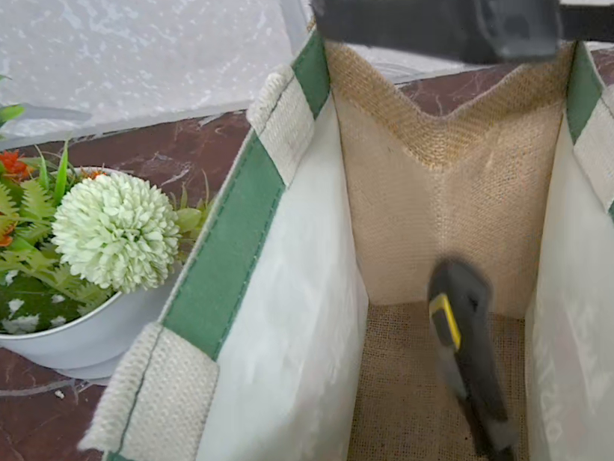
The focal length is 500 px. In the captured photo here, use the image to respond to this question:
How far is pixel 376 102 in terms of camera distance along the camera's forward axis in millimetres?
248

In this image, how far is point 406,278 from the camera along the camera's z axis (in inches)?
13.72

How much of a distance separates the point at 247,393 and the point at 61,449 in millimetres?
274

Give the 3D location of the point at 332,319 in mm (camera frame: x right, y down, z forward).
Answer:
(15, 47, 281)

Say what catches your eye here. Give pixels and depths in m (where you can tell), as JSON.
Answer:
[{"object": "pouch", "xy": [231, 270], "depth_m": 0.206}, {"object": "art knife", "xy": [476, 370]}]

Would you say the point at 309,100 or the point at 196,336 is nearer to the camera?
the point at 196,336

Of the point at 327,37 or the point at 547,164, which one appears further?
the point at 547,164

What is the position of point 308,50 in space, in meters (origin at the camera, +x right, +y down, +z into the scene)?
(0.004, -0.077, 0.254)

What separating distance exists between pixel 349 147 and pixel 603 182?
141mm

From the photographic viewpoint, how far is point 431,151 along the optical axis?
9.17 inches

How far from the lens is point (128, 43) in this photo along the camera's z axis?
0.61 metres

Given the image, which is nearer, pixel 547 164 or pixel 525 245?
pixel 547 164

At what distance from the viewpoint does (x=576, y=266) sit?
0.22 meters

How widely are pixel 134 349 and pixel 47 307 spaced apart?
0.781 feet

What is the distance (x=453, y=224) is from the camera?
271 millimetres

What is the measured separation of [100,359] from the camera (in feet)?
1.21

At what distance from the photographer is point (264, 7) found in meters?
0.59

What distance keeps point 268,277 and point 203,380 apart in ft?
0.18
